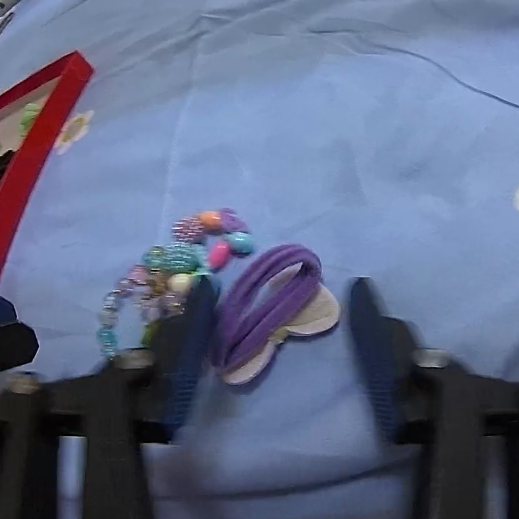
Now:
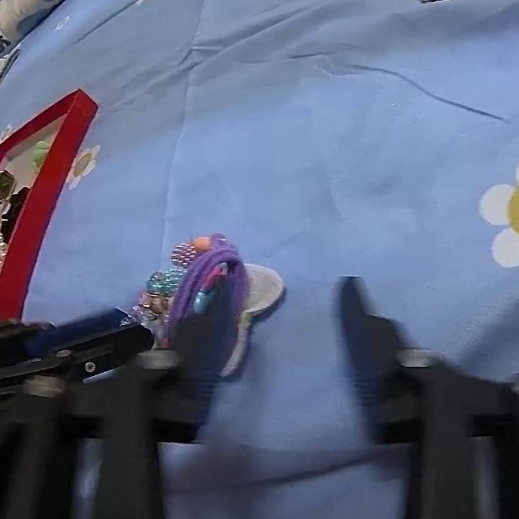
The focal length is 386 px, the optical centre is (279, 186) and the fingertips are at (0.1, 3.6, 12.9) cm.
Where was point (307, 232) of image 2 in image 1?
[329, 214]
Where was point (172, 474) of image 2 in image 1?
[159, 476]
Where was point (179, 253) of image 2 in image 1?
[182, 227]
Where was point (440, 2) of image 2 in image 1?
out of view
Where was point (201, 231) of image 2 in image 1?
[209, 205]
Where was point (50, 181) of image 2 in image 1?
[37, 145]
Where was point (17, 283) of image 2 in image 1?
out of view
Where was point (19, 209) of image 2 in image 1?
[3, 172]
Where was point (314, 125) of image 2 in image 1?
[336, 103]
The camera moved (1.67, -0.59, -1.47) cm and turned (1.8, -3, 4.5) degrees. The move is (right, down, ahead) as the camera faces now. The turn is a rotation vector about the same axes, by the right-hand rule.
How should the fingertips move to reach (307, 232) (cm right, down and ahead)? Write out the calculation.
Match in image 1: (329, 214)
Lens distortion: small
Without the rotation = (329, 214) rotated by (-1.8, 3, -4.5) degrees = (352, 222)
Parallax in x = 352 − 307 = 45 px
Pixels from centre = 352 − 279 = 73 px
Depth = (focal length × move right − pixels from centre × move ahead) / parallax = (386 × 1.67 − 73 × (-1.47)) / 45 = (644.62 − (-107.31)) / 45 = 751.93 / 45 = 16.7 cm
Right of the camera = (x − centre x) × depth / focal length = (307 − 279) × 16.7 / 386 = 1.2 cm
Down from the camera = (y − centre y) × depth / focal length = (232 − 186) × 16.7 / 386 = 2.0 cm
Offset = (right, down, depth) − fingertips = (1.2, 2.0, 16.7) − (0.1, 3.6, 12.9) = (1.1, -1.6, 3.8) cm
Between the fingers? no
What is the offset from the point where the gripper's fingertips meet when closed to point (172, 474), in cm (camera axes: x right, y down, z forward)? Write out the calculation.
Match in image 1: (159, 476)
Lens distortion: too large to triangulate
Estimated depth ≈ 12.0 cm
Right of the camera ≈ -4.4 cm
Down from the camera ≈ 11.7 cm
Offset = (right, down, depth) − fingertips = (-4.4, 11.7, 12.0) − (0.1, 3.6, 12.9) = (-4.5, 8.1, -0.9) cm
Between the fingers? no
